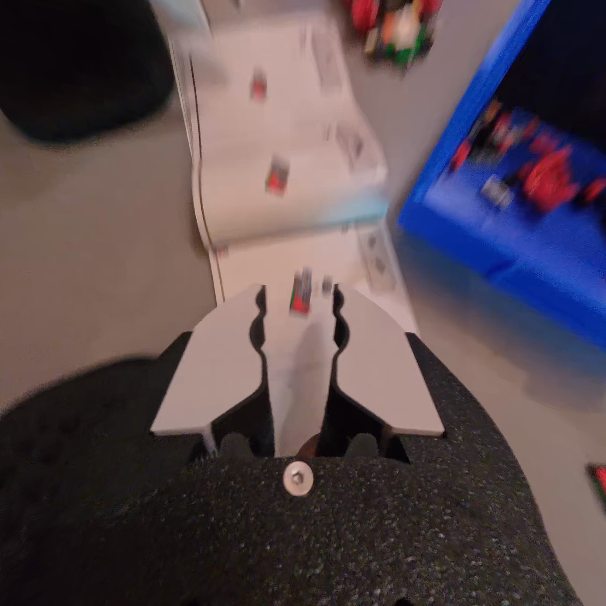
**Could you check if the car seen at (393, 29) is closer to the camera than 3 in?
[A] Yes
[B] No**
B

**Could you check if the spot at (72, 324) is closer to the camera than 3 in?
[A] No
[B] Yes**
A

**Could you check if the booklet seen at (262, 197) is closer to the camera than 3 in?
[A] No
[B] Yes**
A

